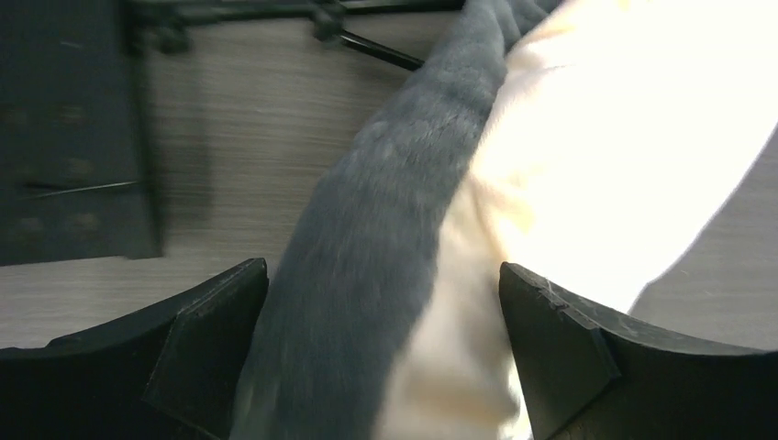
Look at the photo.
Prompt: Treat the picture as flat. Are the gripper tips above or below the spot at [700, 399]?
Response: above

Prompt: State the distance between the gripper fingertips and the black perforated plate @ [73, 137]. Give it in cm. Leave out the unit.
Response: 29.0

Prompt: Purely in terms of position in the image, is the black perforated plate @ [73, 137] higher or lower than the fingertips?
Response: higher

